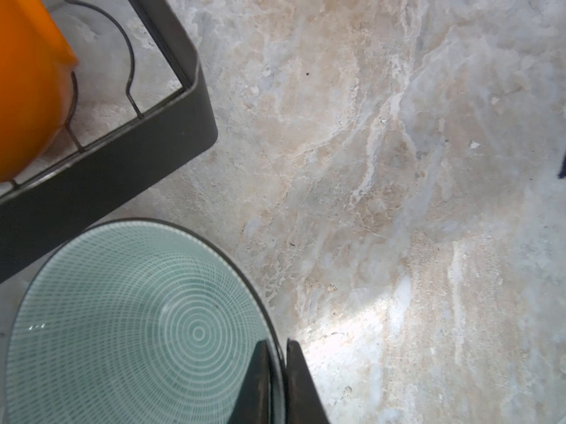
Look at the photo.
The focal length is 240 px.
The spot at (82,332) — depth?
10.2 centimetres.
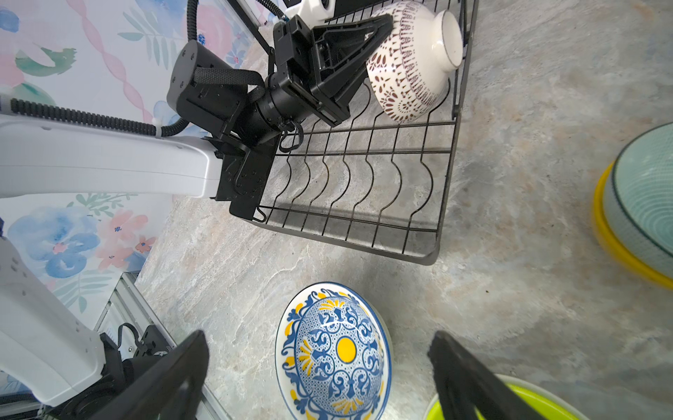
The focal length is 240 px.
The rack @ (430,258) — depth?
27.3 centimetres.
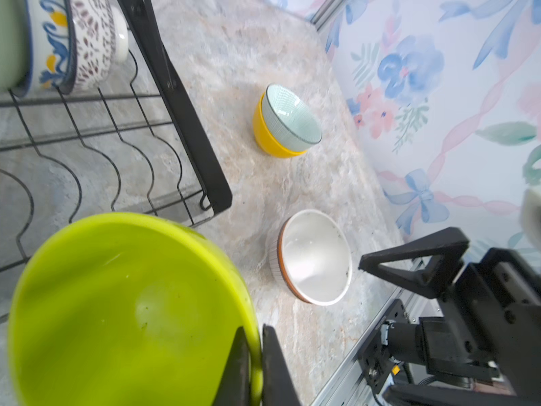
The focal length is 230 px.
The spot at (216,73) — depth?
37.5 centimetres.
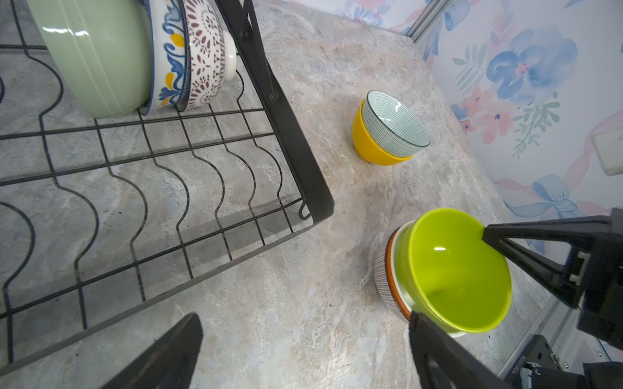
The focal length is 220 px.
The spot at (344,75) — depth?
42.2 centimetres.
